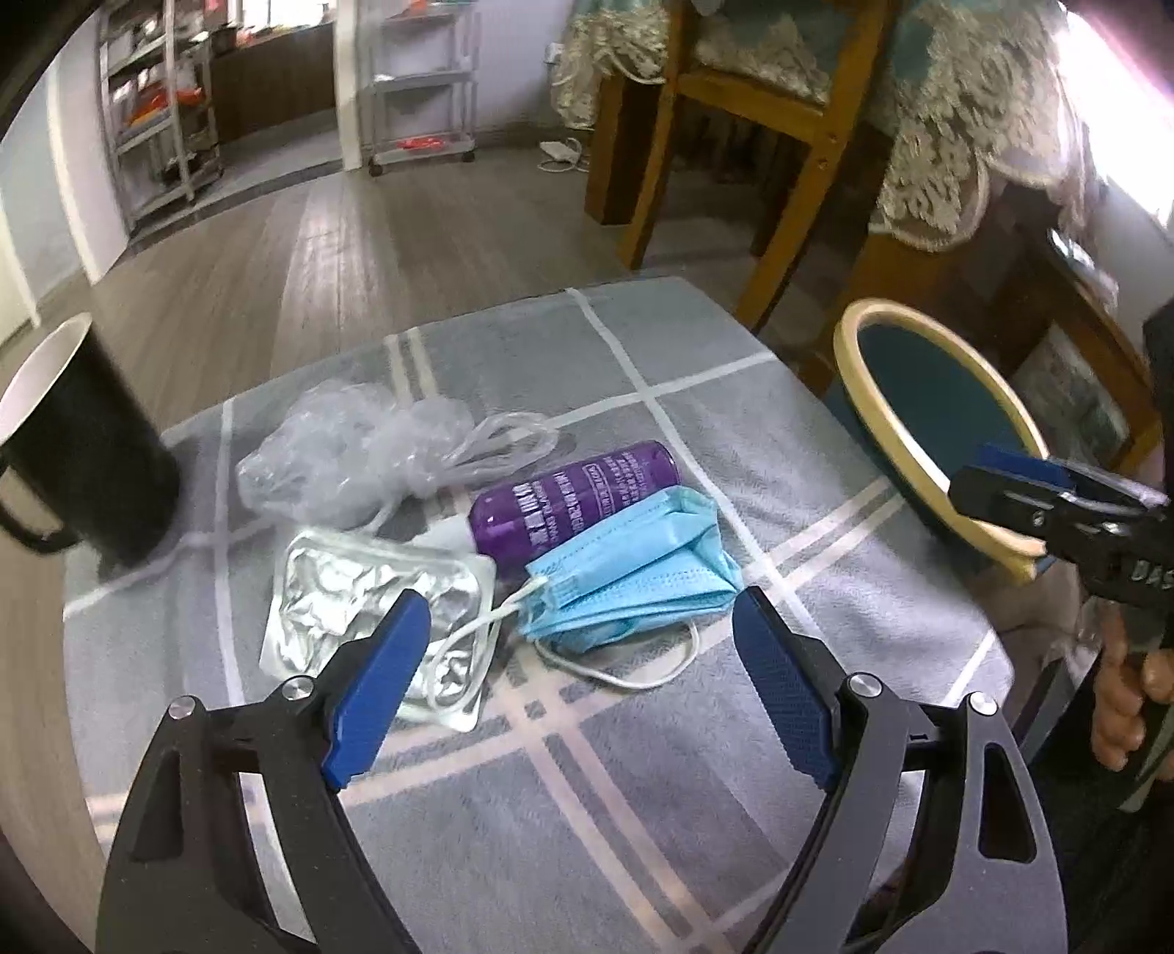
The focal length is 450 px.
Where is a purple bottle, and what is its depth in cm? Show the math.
Location: (573, 492)
Edges: (476, 544), (661, 444)
Size in pixels = √((661 - 476)² + (544 - 444)²) = 210 px
Actual size ≈ 8.9 cm
Depth = focal length · actual size / size in pixels = 450 · 8.9 / 210 = 19.1 cm
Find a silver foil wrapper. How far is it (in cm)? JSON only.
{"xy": [366, 609], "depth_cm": 14.7}
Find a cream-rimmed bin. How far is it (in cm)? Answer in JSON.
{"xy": [874, 398], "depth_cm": 22.9}
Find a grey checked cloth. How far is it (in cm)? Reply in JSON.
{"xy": [660, 770], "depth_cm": 14.3}
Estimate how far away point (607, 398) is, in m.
0.25
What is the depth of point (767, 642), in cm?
9.0
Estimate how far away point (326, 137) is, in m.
1.48
